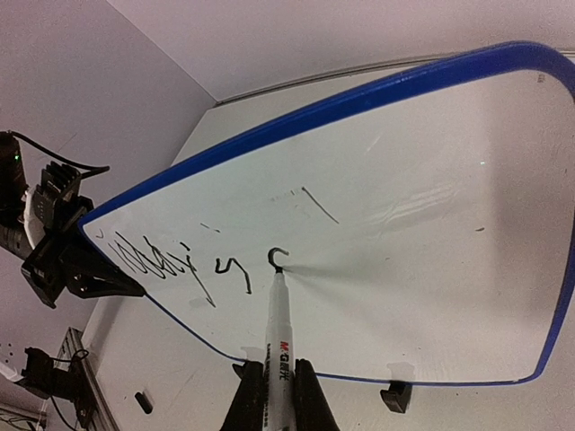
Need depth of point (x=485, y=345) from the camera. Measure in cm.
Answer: 13.2 cm
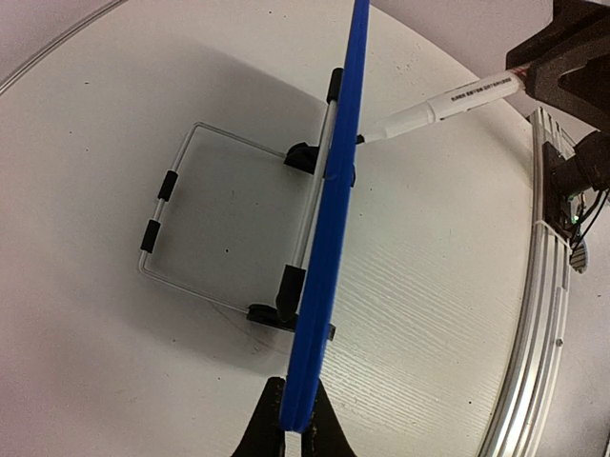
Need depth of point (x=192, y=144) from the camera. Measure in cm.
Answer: 31.0 cm
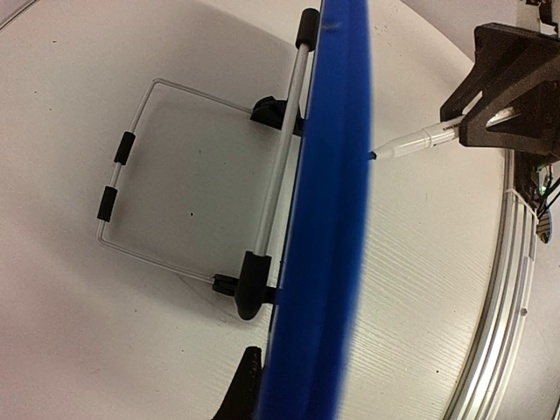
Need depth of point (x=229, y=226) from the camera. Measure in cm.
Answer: 24.4 cm
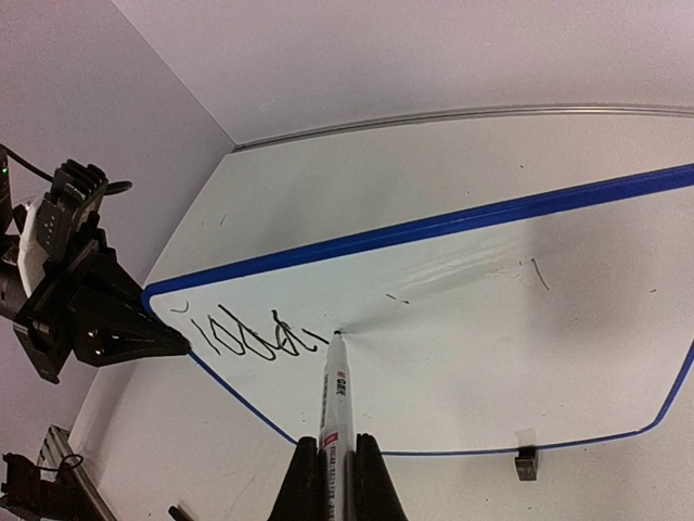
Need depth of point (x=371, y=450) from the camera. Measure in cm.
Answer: 8.6 cm
